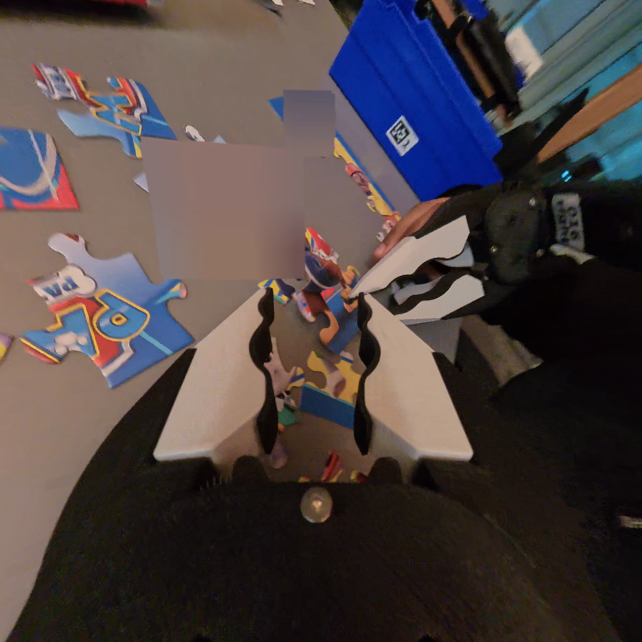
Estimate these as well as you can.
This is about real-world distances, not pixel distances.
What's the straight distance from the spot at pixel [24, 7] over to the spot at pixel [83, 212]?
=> 132mm.
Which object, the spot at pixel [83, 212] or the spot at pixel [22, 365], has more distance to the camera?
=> The spot at pixel [83, 212].
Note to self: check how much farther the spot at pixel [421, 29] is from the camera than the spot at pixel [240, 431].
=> 380mm.
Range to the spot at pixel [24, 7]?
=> 153mm.
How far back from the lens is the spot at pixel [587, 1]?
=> 4001mm.
